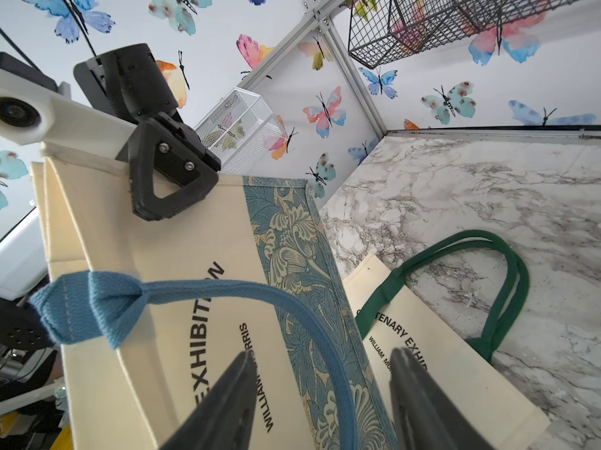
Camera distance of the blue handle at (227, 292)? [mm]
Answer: About 167 millimeters.
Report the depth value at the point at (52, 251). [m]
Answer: That's 0.149 meters.
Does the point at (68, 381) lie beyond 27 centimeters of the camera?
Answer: no
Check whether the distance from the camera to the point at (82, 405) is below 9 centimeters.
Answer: no
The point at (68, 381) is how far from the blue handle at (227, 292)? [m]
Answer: Around 0.093 meters, point to point.
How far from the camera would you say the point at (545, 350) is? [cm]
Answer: Roughly 29.0 centimeters.
